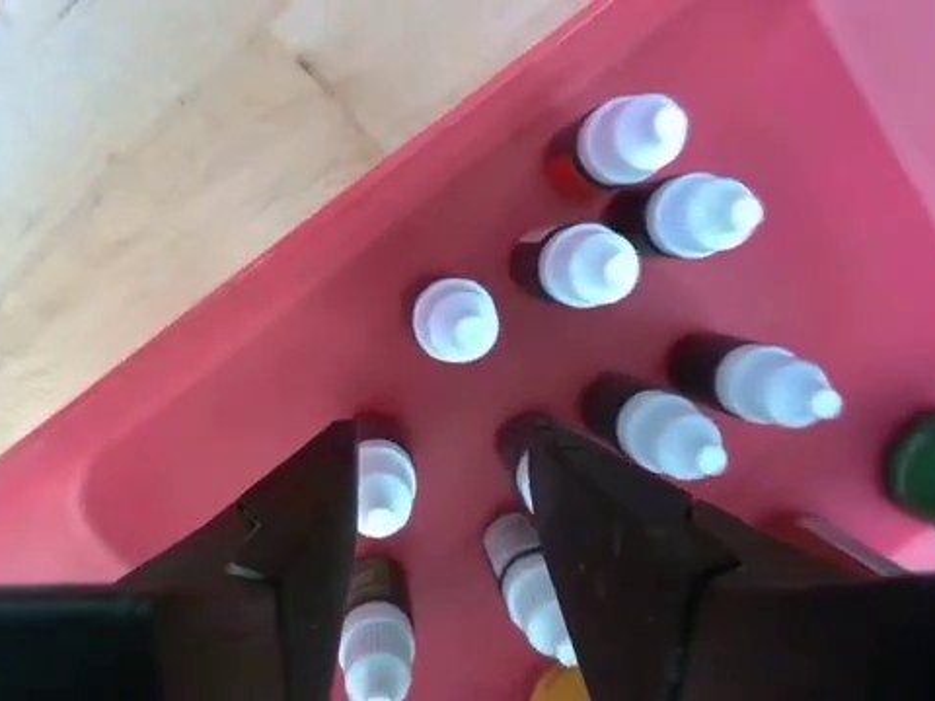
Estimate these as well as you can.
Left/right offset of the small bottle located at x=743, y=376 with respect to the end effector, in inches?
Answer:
2.6in right.
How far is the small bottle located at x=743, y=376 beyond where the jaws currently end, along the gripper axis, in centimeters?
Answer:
3.2cm.
